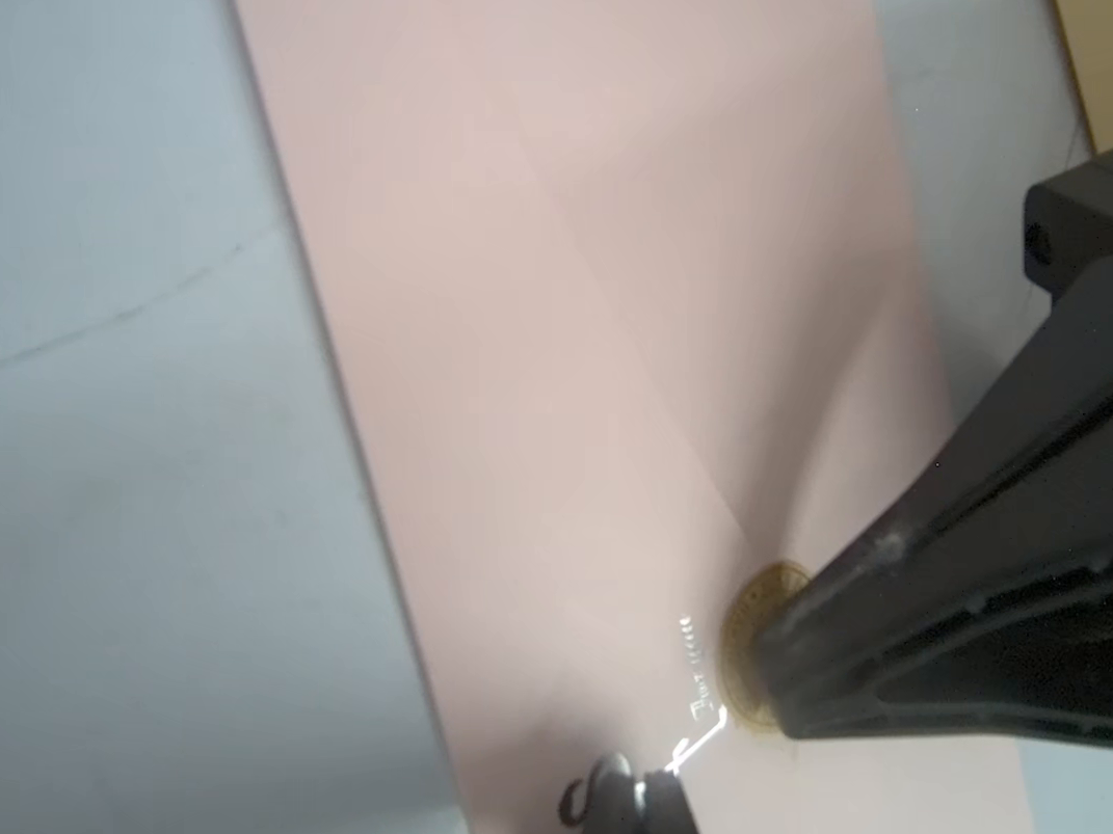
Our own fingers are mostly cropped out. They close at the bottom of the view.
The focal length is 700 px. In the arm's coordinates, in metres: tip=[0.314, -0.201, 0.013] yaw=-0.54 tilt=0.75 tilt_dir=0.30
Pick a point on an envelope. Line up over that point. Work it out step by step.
Envelope: at (573, 246)
Spot straight below the gripper: (626, 803)
Error right in the picture ≈ -0.010 m
Error up in the picture ≈ 0.073 m
Picture right, in the arm's axes = (cos(yaw), sin(yaw)) = (cos(-0.54), sin(-0.54)) = (0.858, -0.514)
Picture up, in the arm's axes = (-sin(yaw), cos(yaw)) = (0.514, 0.858)
Move = error right × picture right + error up × picture up = -0.010 × (0.858, -0.514) + 0.073 × (0.514, 0.858) = (0.029, 0.068) m
New position = tip + move = (0.314, -0.201) + (0.029, 0.068) = (0.343, -0.133) m
Length of the move = √(0.029² + 0.068²) = 0.074 m
Lined up before the move (within 0.02 m)? 0.074 ≥ 0.02, so no
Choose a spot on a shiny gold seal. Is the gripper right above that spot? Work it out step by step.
Shiny gold seal: at (744, 652)
Spot straight below the gripper: (626, 803)
Error right in the picture ≈ 0.022 m
Error up in the picture ≈ 0.017 m
Picture right, in the arm's axes = (cos(yaw), sin(yaw)) = (cos(-0.54), sin(-0.54)) = (0.858, -0.514)
Picture up, in the arm's axes = (-sin(yaw), cos(yaw)) = (0.514, 0.858)
Move = error right × picture right + error up × picture up = 0.022 × (0.858, -0.514) + 0.017 × (0.514, 0.858) = (0.028, 0.003) m
New position = tip + move = (0.314, -0.201) + (0.028, 0.003) = (0.342, -0.198) m
Length of the move = √(0.028² + 0.003²) = 0.028 m
Lined up (within 0.02 m)? 0.028 ≥ 0.02, so no
